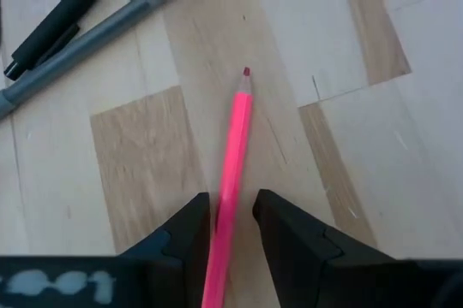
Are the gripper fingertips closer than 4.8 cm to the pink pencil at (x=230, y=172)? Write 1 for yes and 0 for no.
1
